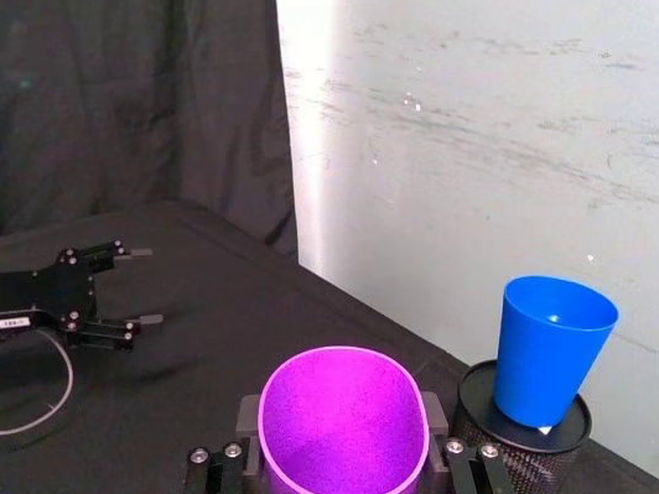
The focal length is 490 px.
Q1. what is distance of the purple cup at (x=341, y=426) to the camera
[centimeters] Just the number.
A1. 17.1

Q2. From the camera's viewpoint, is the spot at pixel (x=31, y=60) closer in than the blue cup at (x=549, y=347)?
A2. no

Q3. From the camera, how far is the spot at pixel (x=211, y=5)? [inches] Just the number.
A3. 32.1

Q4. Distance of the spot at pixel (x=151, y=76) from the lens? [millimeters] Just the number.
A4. 806

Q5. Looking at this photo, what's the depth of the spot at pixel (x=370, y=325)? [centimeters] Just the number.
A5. 56.7

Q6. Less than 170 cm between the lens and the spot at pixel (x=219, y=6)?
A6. yes

